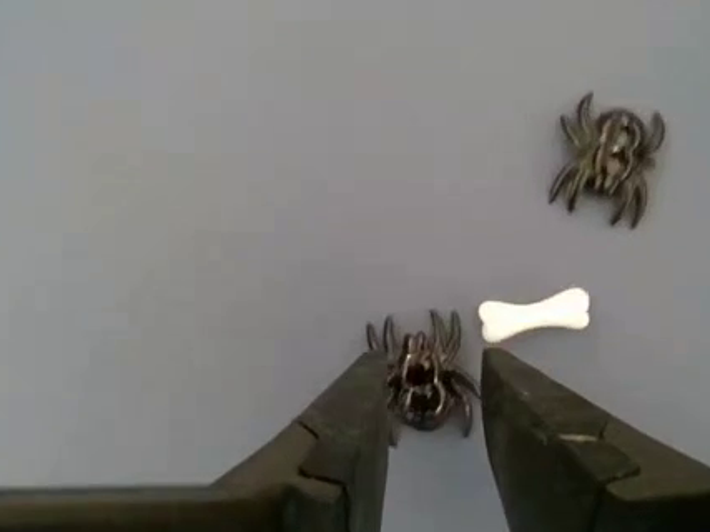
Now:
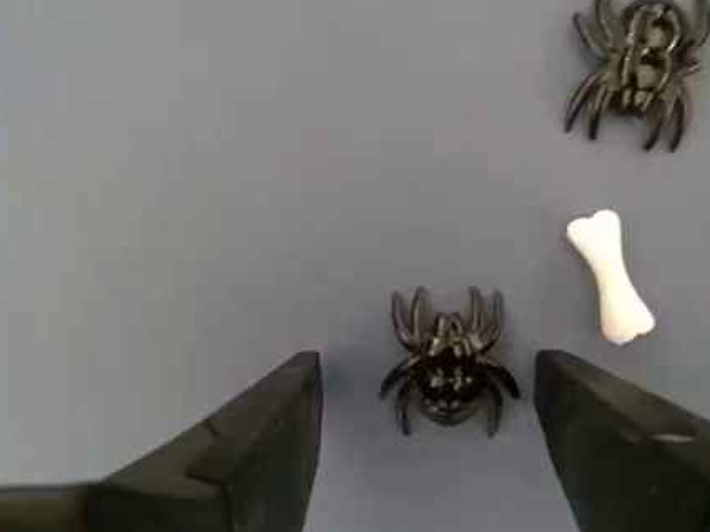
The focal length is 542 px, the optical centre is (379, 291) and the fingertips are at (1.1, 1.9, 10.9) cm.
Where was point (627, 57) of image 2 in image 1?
[599, 152]
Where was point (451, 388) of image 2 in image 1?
[424, 398]
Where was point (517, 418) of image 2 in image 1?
[478, 421]
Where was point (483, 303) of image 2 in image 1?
[442, 321]
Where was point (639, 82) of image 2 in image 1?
[608, 171]
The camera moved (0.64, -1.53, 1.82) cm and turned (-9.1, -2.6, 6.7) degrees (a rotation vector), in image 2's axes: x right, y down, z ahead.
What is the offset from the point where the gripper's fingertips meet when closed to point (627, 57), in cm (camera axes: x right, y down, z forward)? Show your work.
Match in image 1: (599, 152)
Lens distortion: small
Corrected for the turn = (599, 152) rotated by (9.1, 2.6, -6.7) degrees = (618, 23)
Shift in y = 23 - 57 = -34 px
Pixels from centre = 23 - 291 = -268 px
Depth = (focal length * move down - pixels from centre * move ahead) / shift = (542 * (-1.53) - (-268) * 1.82) / (-34) = (-829.26 - (-487.76)) / (-34) = -341.5 / (-34) = 10.0 cm
Right of the camera = (x - centre x) * depth / focal length = (627 - 379) * 10.0 / 542 = 4.6 cm
Down from the camera = (y - centre y) * depth / focal length = (57 - 291) * 10.0 / 542 = -4.3 cm
From the fingertips = (right, down, depth) - fingertips = (4.6, -4.3, 10.0) - (1.1, 1.9, 10.9) = (3.5, -6.2, -0.9) cm
Between the fingers? no
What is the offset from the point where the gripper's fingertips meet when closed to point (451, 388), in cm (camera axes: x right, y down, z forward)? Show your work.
Match in image 1: (424, 398)
Lens distortion: small
Corrected for the turn = (424, 398) rotated by (9.1, 2.6, -6.7) degrees = (455, 304)
Shift in y = 304 - 388 = -84 px
Pixels from centre = 304 - 291 = 13 px
Depth = (focal length * move down - pixels from centre * move ahead) / shift = (542 * (-1.53) - 13 * 1.82) / (-84) = (-829.26 - 23.66) / (-84) = -852.92 / (-84) = 10.2 cm
Right of the camera = (x - centre x) * depth / focal length = (451 - 379) * 10.2 / 542 = 1.4 cm
Down from the camera = (y - centre y) * depth / focal length = (388 - 291) * 10.2 / 542 = 1.8 cm
From the fingertips = (right, down, depth) - fingertips = (1.4, 1.8, 10.2) - (1.1, 1.9, 10.9) = (0.3, -0.1, -0.7) cm
Between the fingers? yes
